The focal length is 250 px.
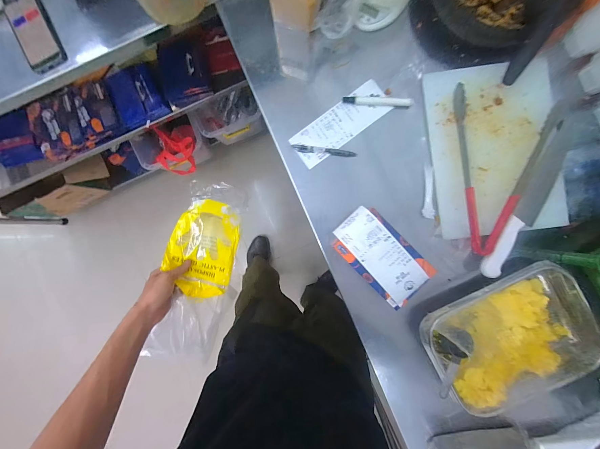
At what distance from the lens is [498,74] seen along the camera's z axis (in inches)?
19.76

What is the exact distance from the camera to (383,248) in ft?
1.589

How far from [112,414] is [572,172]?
101.2cm

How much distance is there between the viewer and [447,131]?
0.526 meters

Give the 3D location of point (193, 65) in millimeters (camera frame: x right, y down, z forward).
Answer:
(-374, -562, 899)

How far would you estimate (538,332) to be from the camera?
1.637 ft

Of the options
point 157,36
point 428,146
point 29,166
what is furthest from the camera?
point 29,166

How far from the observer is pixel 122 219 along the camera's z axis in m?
1.768

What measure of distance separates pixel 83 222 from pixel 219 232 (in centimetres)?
164.7

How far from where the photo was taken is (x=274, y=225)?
1407mm

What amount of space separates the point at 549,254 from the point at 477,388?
32.0 cm

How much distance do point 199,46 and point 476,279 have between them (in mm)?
1089

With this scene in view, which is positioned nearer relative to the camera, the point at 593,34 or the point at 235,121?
the point at 593,34

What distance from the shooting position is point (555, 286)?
1.665ft

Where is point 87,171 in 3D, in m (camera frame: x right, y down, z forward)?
(-0.950, -0.237, 1.139)

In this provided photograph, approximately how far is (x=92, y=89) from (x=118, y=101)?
0.103 meters

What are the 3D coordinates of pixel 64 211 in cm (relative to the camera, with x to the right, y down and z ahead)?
(-117.5, -6.3, 127.4)

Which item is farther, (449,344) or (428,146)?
(428,146)

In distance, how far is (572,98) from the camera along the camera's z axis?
1.721ft

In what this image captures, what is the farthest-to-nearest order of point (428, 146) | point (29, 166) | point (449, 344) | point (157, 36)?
point (29, 166), point (157, 36), point (428, 146), point (449, 344)

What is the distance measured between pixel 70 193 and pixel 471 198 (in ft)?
5.071

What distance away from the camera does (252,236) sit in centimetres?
145.8

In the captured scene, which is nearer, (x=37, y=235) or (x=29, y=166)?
(x=29, y=166)
